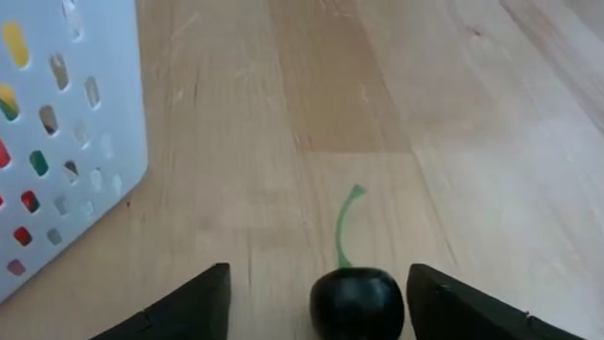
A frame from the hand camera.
**Question:** How far does the small dark cherry seen at (357, 311) sit from the gripper fingertips in cm? Tell me briefly.
**Answer:** My estimate: 2.7cm.

